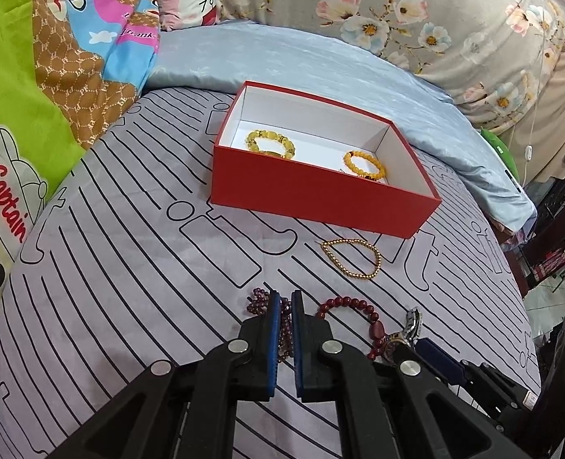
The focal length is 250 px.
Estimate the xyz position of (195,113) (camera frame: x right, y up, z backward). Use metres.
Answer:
(-0.129, 0.173, -0.330)

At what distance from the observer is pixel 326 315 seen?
0.193 m

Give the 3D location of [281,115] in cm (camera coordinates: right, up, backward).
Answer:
(-0.2, 16.6, -33.8)

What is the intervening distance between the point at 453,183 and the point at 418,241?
24.6 centimetres

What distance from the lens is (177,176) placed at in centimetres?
24.3

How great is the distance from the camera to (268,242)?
0.222 meters

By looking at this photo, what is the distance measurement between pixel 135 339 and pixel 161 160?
0.193 metres

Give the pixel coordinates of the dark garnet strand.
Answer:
[285,326]

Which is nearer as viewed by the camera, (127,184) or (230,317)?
(230,317)

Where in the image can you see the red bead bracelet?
[346, 308]

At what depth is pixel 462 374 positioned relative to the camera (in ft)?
0.432

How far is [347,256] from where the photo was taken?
23.3 centimetres

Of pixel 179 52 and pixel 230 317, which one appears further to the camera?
pixel 179 52

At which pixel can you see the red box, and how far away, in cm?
[318, 202], 22.8 cm

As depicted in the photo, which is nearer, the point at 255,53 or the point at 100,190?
the point at 100,190

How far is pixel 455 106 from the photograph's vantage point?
3.202ft

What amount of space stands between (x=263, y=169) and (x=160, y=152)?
14.6 centimetres

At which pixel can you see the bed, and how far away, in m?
(130,261), 0.174 m

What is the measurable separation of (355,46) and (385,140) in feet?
3.063

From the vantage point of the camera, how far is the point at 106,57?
276 mm

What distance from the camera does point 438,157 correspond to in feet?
1.533
